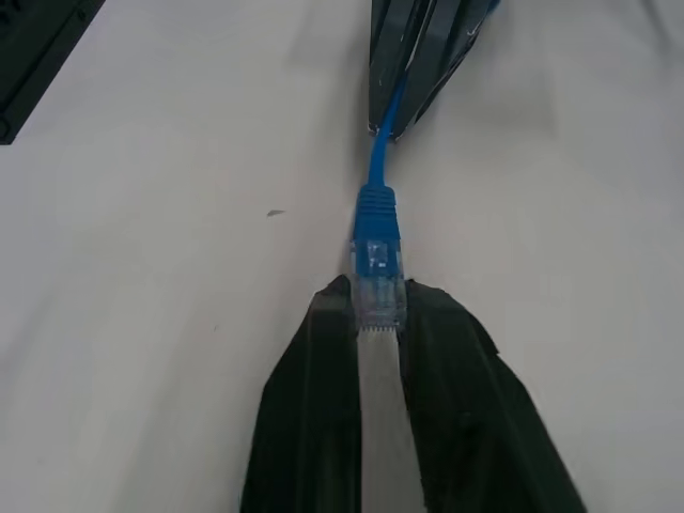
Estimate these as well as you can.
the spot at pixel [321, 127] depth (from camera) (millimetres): 154
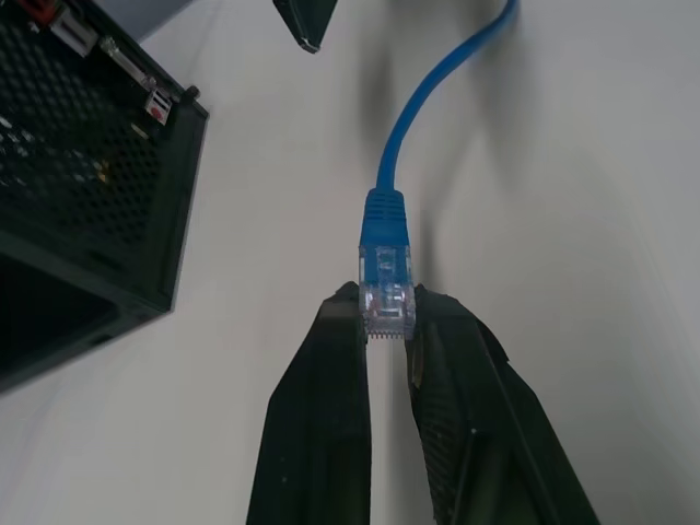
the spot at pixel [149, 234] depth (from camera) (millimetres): 237
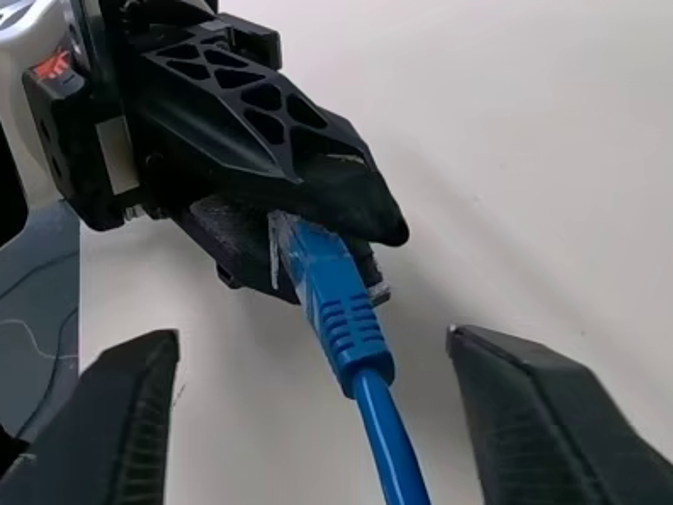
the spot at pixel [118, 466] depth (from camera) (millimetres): 61
